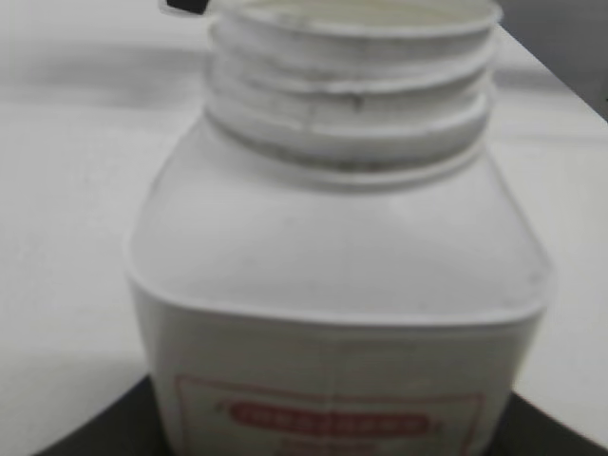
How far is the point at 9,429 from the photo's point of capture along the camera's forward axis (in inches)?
5.43

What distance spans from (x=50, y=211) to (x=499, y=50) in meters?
0.39

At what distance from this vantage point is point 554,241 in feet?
0.71

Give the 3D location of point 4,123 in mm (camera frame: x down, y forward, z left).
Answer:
(-53, 282, 179)

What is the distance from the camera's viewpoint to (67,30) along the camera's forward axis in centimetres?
42.1

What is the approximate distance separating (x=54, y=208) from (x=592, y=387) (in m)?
0.23

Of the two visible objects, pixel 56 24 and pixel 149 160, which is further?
pixel 56 24

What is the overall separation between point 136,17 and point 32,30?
0.304 ft

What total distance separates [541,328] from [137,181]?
0.641ft

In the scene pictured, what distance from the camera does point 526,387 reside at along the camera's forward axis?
157 millimetres

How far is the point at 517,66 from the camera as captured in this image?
1.308 ft

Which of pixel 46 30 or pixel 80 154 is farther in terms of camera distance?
pixel 46 30

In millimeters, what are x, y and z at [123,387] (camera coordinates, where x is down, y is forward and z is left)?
(56, 150, 57)

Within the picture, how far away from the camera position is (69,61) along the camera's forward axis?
365 mm

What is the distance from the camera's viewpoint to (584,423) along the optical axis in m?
0.15

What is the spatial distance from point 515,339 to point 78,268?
0.17 m

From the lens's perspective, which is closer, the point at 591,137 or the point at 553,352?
the point at 553,352

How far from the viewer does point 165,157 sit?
26.0cm

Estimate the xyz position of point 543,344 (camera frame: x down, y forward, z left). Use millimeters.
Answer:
(48, 171, -87)

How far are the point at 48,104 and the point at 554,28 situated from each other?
582 mm

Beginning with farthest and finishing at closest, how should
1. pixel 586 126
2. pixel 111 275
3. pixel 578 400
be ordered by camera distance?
pixel 586 126
pixel 111 275
pixel 578 400

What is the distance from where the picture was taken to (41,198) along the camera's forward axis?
8.94 inches

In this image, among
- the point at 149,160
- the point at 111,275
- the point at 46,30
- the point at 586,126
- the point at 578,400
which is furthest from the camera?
the point at 46,30
